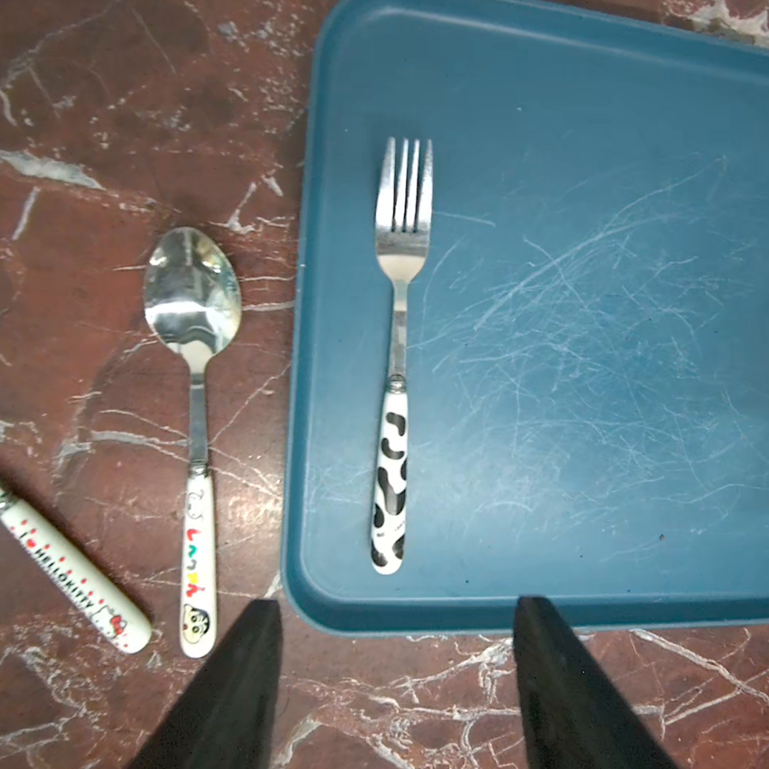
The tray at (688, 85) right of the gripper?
Yes.
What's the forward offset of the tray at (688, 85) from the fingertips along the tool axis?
Approximately 19.1 cm.
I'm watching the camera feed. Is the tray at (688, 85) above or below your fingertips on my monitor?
Above.
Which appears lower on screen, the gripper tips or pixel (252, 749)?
Pixel (252, 749).
